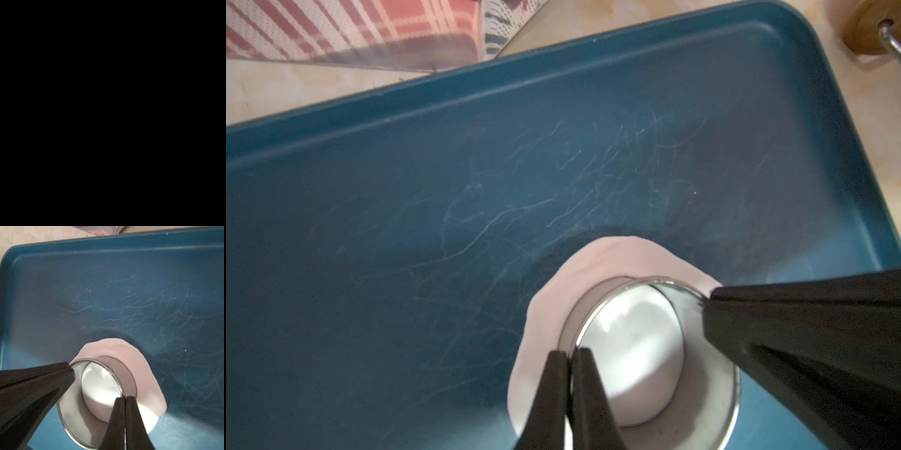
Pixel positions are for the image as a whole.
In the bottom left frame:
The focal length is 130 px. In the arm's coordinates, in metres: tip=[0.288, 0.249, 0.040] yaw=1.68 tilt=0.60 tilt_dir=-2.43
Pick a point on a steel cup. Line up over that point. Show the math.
Steel cup: pixel (73, 411)
Going straight down, the gripper lands at: (131, 397)
Error right in the picture ≈ -0.059 m
Error up in the picture ≈ -0.021 m
Picture right, in the arm's axes = (cos(yaw), sin(yaw)) = (cos(1.68), sin(1.68)) = (-0.109, 0.994)
Picture up, in the arm's axes = (-sin(yaw), cos(yaw)) = (-0.994, -0.109)
Move = error right × picture right + error up × picture up = -0.059 × (-0.109, 0.994) + (-0.021) × (-0.994, -0.109) = (0.027, -0.056) m
New position = tip + move = (0.288, 0.249) + (0.027, -0.056) = (0.315, 0.193) m
Distance to move = √(0.027² + (-0.056)²) = 0.062 m
Lined up before the move (within 0.02 m)? 0.062 ≥ 0.02, so no
